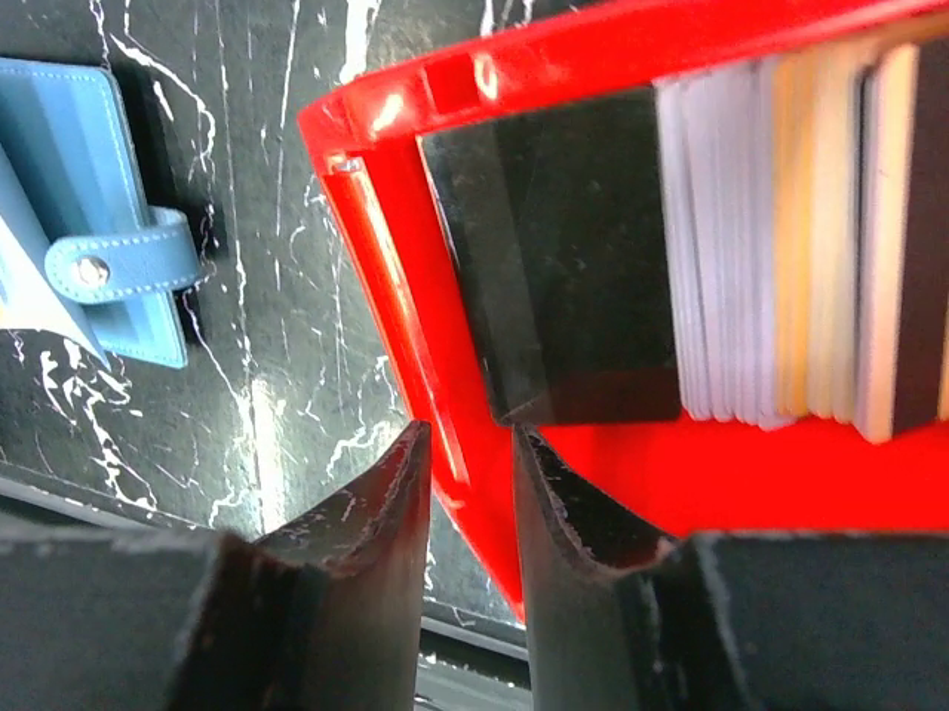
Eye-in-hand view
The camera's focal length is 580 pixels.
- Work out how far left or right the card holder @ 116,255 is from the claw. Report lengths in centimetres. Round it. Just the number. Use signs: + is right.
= -11
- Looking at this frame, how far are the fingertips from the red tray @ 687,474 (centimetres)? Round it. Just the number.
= 6
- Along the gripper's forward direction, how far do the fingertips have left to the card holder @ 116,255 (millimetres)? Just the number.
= 57
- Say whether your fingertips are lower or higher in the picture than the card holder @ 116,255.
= lower
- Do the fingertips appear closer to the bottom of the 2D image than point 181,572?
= no
